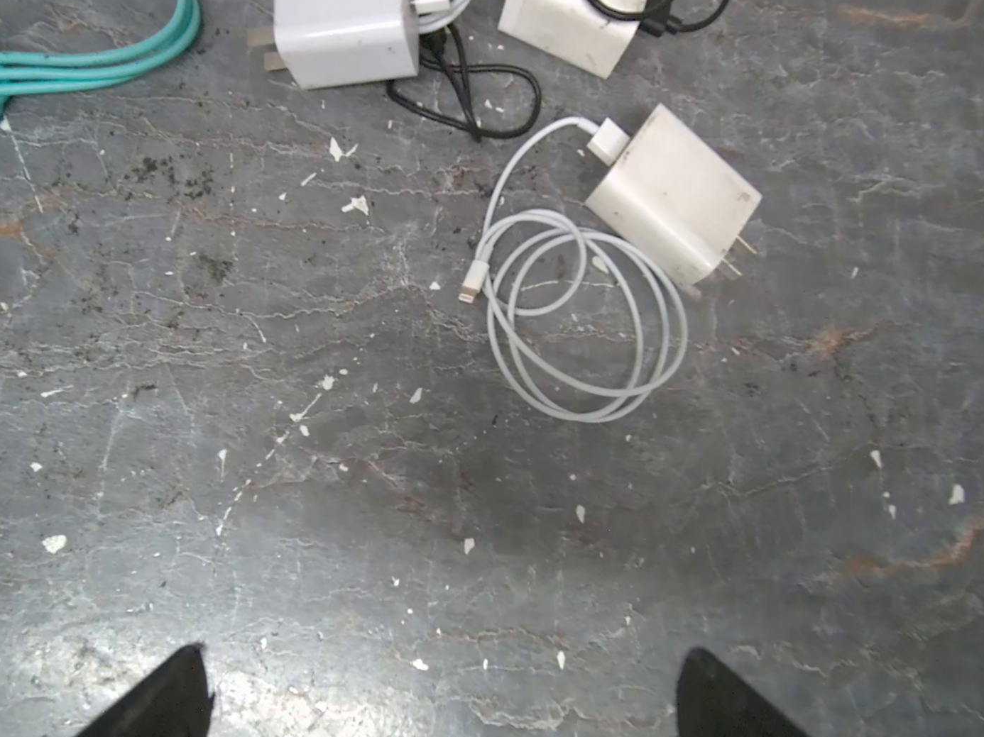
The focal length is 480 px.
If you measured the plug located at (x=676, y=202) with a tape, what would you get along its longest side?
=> 2.9 inches.
